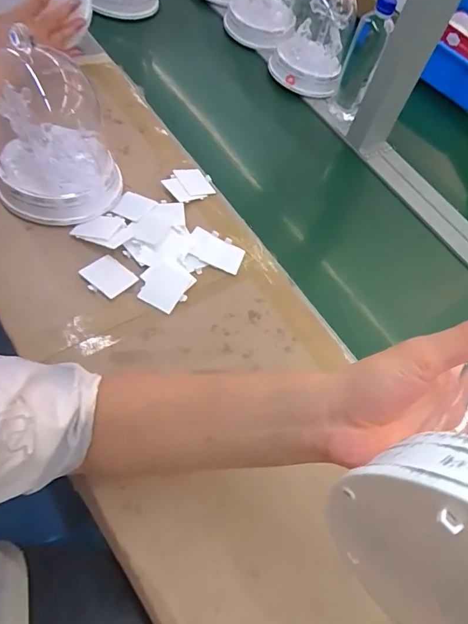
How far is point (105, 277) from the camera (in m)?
0.52
